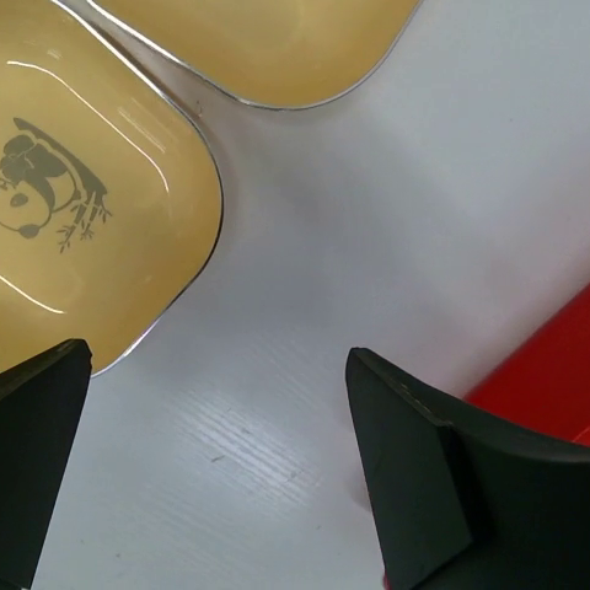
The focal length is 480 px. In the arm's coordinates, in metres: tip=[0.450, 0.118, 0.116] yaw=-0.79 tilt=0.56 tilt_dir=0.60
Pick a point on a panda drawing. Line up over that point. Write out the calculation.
Panda drawing: pixel (39, 181)
Going straight down, the gripper lands at: (202, 268)
Gap right in the picture ≈ -0.074 m
Gap up in the picture ≈ 0.044 m
Picture right, in the arm's axes = (cos(yaw), sin(yaw)) = (cos(-0.79), sin(-0.79)) = (0.704, -0.710)
Picture up, in the arm's axes = (-sin(yaw), cos(yaw)) = (0.710, 0.704)
Move = gap right × picture right + gap up × picture up = -0.074 × (0.704, -0.710) + 0.044 × (0.710, 0.704) = (-0.021, 0.084) m
Target = tip + move = (0.450, 0.118) + (-0.021, 0.084) = (0.429, 0.202) m
Distance to move = √((-0.021)² + 0.084²) = 0.087 m
Already lined up (within 0.02 m)? 0.087 ≥ 0.02, so no
